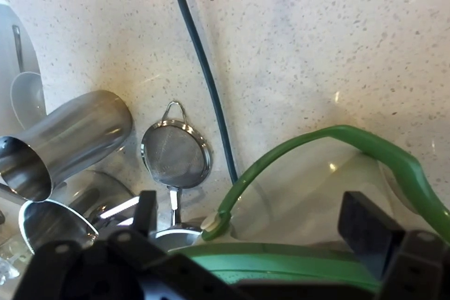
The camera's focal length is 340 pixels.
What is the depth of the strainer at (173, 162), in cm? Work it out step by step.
Physical span ≈ 8.7 cm
Edge pixels: (150, 173), (208, 147)
Span in the image = √((208 - 150)² + (173 - 147)²) = 64 px
Distance from the camera = focal length × physical span / span in the image = 340 × 8.7 / 64 = 46.2 cm
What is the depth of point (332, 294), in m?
0.09
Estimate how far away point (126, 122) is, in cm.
46.6
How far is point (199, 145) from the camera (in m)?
0.44
